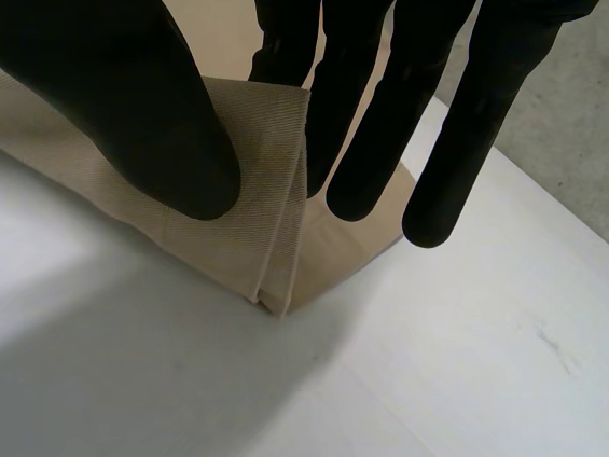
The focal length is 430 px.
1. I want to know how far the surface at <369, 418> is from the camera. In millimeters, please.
I'd estimate 164 mm.
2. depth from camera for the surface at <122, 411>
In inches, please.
Approximately 4.9 in.
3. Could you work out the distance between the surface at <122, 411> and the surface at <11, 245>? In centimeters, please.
Somewhere around 6.8 cm.
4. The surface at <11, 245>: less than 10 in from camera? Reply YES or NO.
YES
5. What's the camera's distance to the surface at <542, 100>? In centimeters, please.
About 58.5 cm from the camera.
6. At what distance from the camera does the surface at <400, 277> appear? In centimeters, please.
I'd estimate 24.2 cm.
